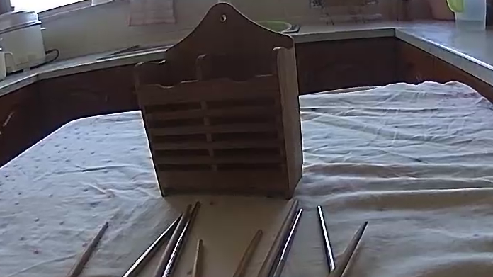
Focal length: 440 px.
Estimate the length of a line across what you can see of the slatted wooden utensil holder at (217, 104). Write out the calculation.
Physical size: about 19.0 cm
Edges: (210, 9), (224, 193)
Size in pixels = sqrt((224 - 210)^2 + (193 - 9)^2) = 185 px
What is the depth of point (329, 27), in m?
1.66
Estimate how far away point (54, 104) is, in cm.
163.2
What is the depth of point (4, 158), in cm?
137.6
